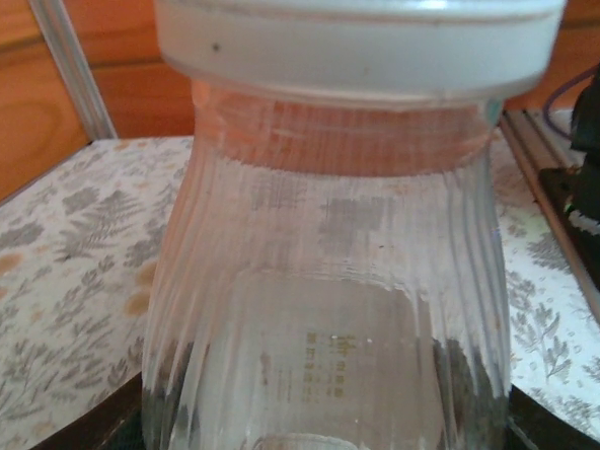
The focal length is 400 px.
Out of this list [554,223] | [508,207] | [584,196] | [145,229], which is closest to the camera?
[584,196]

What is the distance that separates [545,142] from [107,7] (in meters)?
0.711

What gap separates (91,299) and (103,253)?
7.4 centimetres

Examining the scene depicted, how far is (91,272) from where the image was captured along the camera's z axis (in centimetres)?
41.6

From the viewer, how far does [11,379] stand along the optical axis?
31.4cm

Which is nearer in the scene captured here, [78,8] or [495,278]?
[495,278]

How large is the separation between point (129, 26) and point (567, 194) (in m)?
0.694

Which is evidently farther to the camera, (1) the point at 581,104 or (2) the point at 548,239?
(2) the point at 548,239

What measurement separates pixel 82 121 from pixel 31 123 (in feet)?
0.358

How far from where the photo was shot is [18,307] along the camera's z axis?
384 millimetres

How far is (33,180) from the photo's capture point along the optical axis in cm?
64.8

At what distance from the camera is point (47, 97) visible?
69.6 centimetres

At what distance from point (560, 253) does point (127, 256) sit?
1.417 feet

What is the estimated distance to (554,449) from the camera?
0.050 metres

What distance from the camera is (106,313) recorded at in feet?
1.191

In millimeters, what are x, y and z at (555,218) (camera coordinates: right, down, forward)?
(259, -7, 391)

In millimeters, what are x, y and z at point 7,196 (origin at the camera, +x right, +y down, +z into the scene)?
(-462, -46, 627)

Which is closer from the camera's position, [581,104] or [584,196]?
[581,104]

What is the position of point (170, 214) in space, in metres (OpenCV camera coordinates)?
(-0.146, -0.012, 0.448)

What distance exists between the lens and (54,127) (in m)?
0.713

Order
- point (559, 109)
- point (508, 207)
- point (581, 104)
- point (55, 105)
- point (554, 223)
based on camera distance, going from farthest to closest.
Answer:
point (55, 105) > point (559, 109) > point (508, 207) > point (554, 223) > point (581, 104)

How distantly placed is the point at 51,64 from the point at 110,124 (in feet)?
0.454

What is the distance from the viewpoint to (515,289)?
32.5cm
